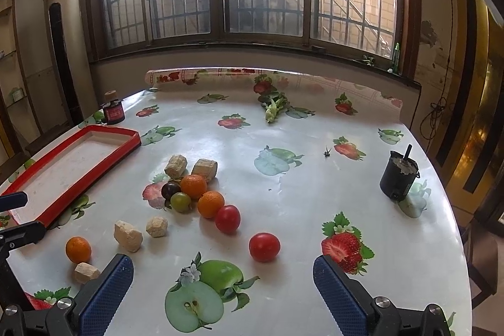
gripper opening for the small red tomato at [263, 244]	3.4 centimeters
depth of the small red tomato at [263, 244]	22.6 centimeters
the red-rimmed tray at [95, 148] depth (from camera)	44.4 centimeters
